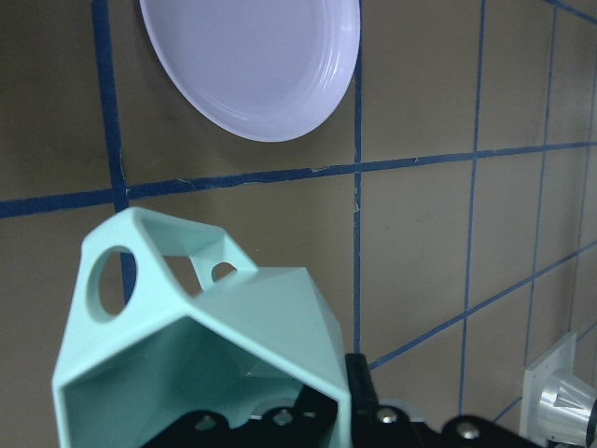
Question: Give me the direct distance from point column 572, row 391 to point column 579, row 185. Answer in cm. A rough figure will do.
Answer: Best guess: 43 centimetres.

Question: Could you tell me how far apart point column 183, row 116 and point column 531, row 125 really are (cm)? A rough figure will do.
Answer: 61 centimetres

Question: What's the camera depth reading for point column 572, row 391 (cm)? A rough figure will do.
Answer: It's about 88 centimetres away.

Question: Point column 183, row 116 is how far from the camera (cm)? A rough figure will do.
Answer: That's 32 centimetres.

